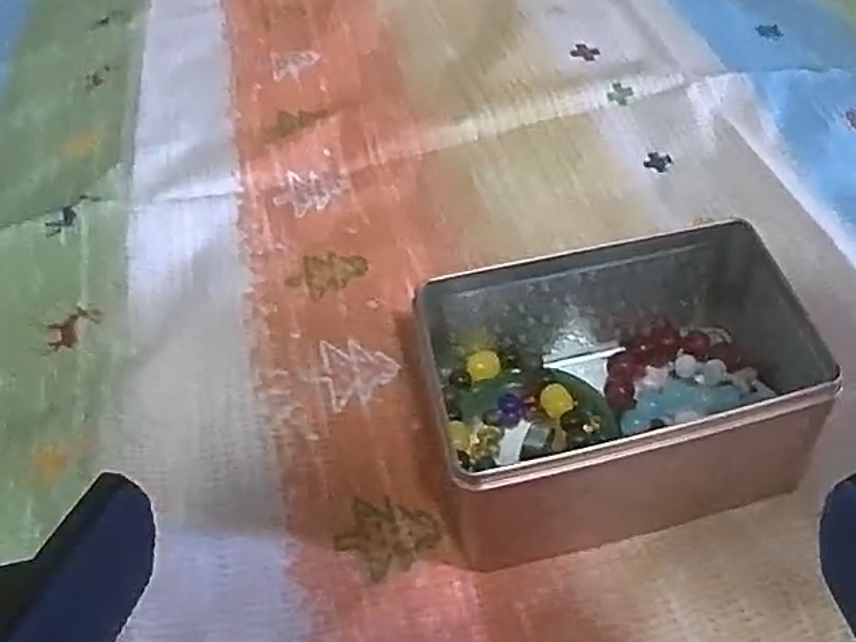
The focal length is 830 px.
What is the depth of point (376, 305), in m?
0.391
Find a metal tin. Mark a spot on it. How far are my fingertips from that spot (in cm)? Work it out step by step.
Where the fingertips would meet: at (484, 470), depth ≈ 13.1 cm
Metal tin: at (564, 310), depth ≈ 34.5 cm
Forward = object depth − fingertip depth = 34.5 − 13.1 = 21.4 cm
Right of the fingertips ≈ 3.3 cm
Down from the fingertips ≈ -1.1 cm
Distance = √(forward² + right² + down²) = √(21.4² + 3.3² + (-1.1)²) = 21.7 cm
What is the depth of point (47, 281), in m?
0.404
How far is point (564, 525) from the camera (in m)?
0.281
